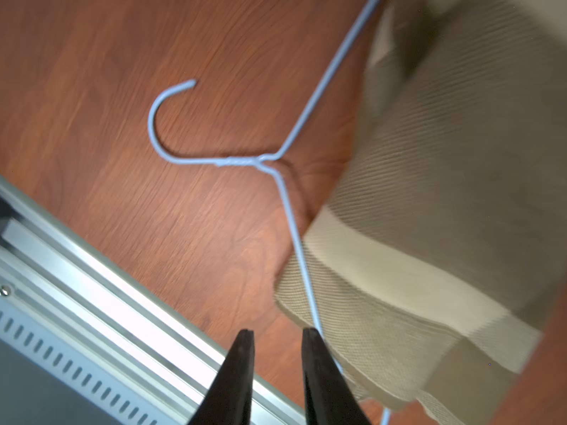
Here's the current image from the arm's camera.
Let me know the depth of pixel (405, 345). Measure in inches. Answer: 6.7in
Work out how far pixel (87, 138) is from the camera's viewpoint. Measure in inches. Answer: 7.5in
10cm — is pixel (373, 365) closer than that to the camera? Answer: No
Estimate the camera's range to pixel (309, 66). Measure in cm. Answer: 17.6cm
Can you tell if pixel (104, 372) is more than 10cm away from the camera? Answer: Yes
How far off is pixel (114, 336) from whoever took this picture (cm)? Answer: 22.4cm
